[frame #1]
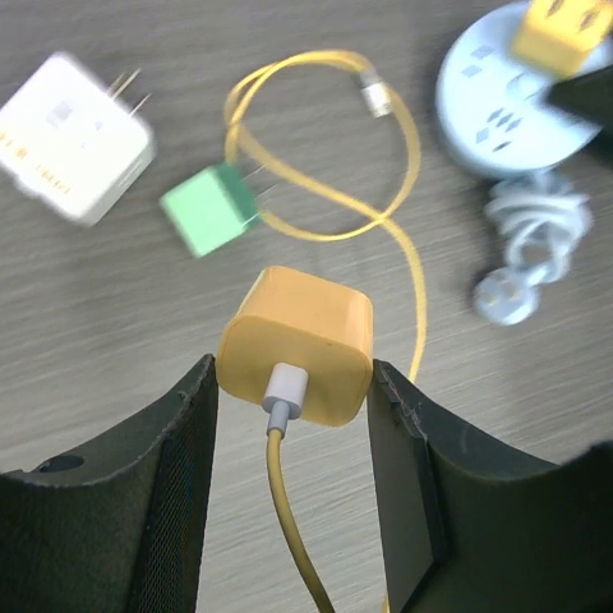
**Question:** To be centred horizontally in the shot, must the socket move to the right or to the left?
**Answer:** left

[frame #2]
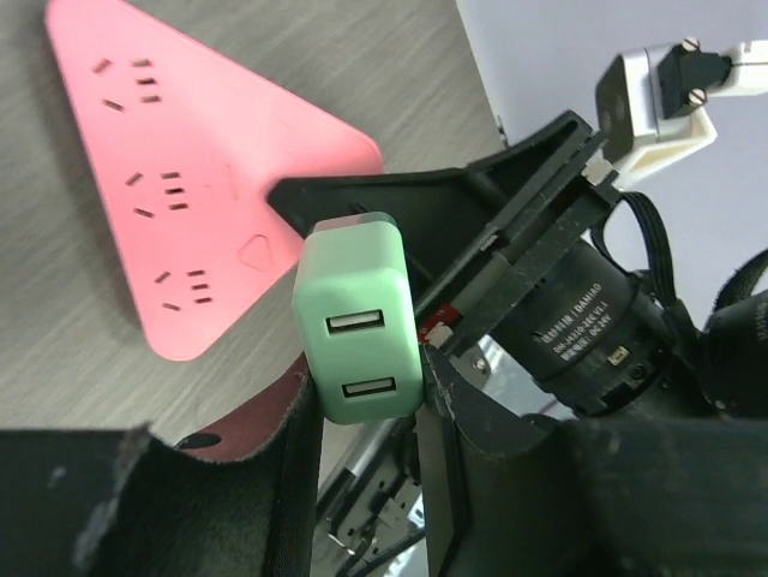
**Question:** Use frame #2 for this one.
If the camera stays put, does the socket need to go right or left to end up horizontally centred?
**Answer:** right

